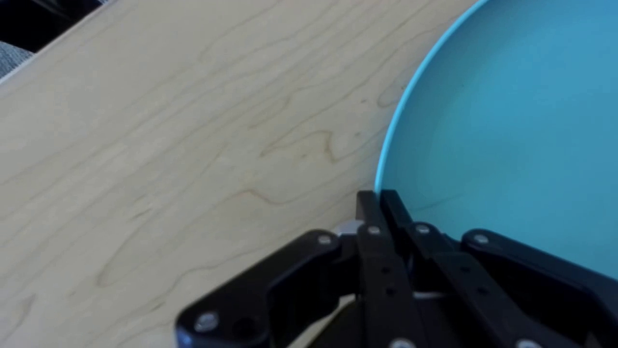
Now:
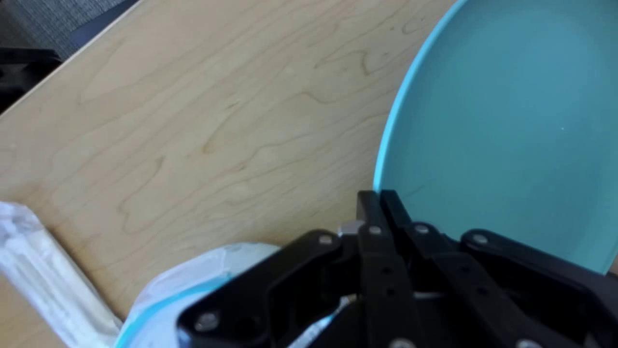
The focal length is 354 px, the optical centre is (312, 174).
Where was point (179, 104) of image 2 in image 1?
[59, 216]
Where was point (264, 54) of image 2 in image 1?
[187, 141]
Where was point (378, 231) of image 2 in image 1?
on the gripper
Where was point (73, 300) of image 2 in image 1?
out of view
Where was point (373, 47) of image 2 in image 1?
[340, 126]
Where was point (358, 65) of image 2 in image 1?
[322, 151]
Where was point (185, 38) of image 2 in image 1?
[69, 123]
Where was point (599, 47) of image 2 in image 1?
out of view
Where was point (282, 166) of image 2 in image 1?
hidden
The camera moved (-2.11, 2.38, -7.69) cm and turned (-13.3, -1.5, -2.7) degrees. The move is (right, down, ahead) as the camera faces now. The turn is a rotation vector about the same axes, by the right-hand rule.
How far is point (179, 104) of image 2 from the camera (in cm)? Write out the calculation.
Same point in image 1: (59, 216)
Lens distortion: small
Without the rotation = (59, 216) rotated by (13.3, 1.5, 2.7) degrees = (72, 122)
Shift in x = 72 - 179 = -107 px
Pixels from centre = 72 - 312 = -240 px
Depth = (focal length * move right - pixels from centre * move ahead) / shift = (354 * (-2.11) - (-240) * (-7.69)) / (-107) = (-746.94 - 1845.6) / (-107) = -2592.54 / (-107) = 24.2 cm
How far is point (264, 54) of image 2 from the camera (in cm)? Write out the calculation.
Same point in image 1: (187, 141)
Lens distortion: small
Without the rotation = (187, 141) rotated by (13.3, 1.5, 2.7) degrees = (195, 49)
Shift in x = 195 - 264 = -69 px
Pixels from centre = 195 - 312 = -117 px
Depth = (focal length * move right - pixels from centre * move ahead) / shift = (354 * (-2.11) - (-117) * (-7.69)) / (-69) = (-746.94 - 899.73) / (-69) = -1646.67 / (-69) = 23.9 cm
